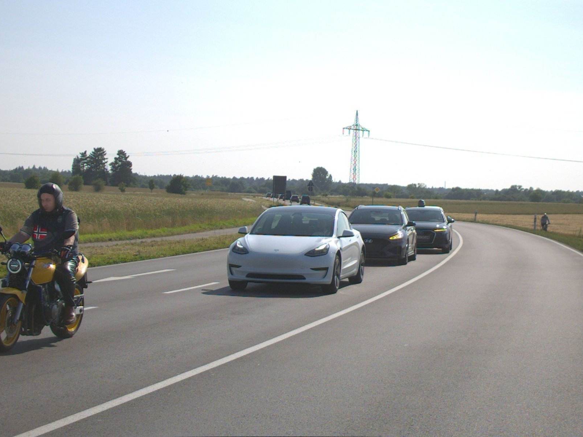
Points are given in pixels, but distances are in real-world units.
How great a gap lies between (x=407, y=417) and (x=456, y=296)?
11.9 metres

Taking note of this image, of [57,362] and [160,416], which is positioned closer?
[160,416]

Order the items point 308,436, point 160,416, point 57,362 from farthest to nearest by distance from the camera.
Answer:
point 57,362
point 160,416
point 308,436

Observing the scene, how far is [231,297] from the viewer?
19345 mm

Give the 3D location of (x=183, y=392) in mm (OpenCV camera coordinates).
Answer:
(-855, 1363, 9845)

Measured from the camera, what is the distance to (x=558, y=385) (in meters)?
10.9

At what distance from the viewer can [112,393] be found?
31.5 feet

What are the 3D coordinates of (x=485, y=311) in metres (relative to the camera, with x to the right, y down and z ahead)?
(2.77, 1.33, 17.94)

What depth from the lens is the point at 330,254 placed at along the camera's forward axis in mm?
20751

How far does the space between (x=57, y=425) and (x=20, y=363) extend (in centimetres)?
296

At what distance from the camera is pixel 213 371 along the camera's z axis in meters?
11.1

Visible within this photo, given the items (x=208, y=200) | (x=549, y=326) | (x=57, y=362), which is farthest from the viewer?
(x=208, y=200)

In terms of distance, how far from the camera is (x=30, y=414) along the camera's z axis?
8606 mm

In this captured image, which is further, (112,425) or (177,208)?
(177,208)

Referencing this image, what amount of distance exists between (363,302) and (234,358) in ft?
23.4

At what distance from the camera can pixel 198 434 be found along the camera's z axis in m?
8.05

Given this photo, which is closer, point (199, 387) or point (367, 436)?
point (367, 436)

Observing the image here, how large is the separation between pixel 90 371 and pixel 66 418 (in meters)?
2.26

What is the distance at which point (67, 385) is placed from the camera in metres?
9.99

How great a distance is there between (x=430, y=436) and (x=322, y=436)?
2.39 ft

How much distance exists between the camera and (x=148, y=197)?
68.3 metres

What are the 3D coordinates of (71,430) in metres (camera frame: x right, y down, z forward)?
(-1.43, 1.37, 8.10)

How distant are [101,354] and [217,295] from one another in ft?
25.1
